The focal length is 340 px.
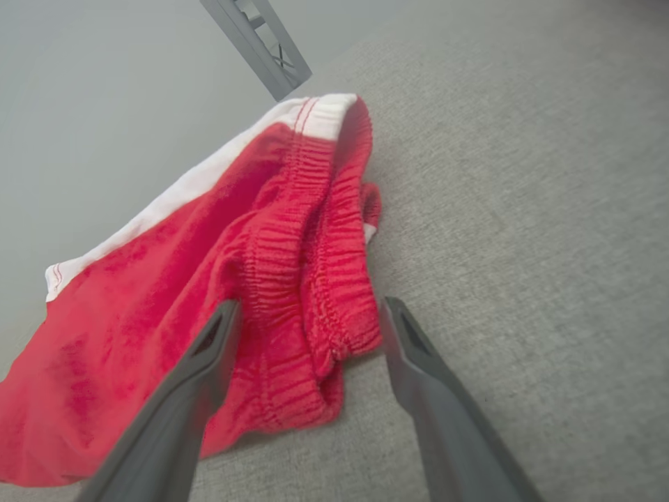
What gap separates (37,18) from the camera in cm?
41.0

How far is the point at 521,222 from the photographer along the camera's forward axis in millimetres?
113

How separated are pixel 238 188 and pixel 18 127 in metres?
0.570

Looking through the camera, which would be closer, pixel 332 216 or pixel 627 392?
pixel 627 392

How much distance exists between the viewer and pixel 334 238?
12.1 centimetres

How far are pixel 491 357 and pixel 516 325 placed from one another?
0.011 meters

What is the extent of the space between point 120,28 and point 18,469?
0.515m

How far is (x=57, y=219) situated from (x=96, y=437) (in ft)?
2.022

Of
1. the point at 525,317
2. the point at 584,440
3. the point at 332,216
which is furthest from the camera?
the point at 332,216

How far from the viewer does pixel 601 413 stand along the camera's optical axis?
7.7 centimetres

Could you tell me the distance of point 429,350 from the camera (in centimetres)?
8.6

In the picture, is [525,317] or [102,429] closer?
[525,317]

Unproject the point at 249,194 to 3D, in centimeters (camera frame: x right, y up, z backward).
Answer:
(-3.4, 2.3, -13.7)

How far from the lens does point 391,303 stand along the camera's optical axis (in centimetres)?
10.2

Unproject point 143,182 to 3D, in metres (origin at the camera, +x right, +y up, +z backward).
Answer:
(-0.329, 0.118, -0.575)

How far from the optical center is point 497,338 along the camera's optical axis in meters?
0.097

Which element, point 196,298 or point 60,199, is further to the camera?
point 60,199

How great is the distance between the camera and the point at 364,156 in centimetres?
13.6

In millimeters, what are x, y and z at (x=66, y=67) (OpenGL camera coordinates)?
(-364, 251, -449)

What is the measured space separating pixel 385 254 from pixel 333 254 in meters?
0.024

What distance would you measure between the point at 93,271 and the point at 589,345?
0.259 m

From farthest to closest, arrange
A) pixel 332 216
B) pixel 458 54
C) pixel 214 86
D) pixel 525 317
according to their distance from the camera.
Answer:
pixel 214 86, pixel 458 54, pixel 332 216, pixel 525 317

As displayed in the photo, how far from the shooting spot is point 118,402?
13.5cm
